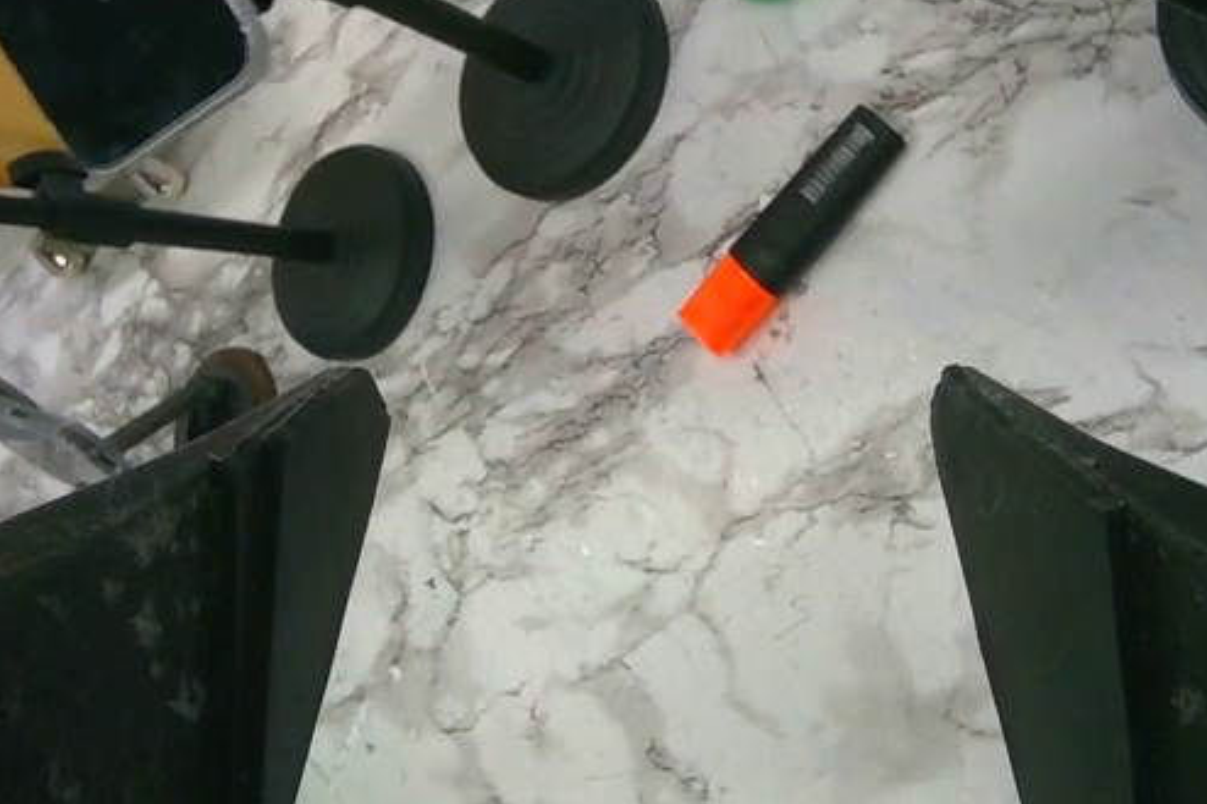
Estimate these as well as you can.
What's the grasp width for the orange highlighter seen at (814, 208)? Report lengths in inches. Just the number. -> 1.1
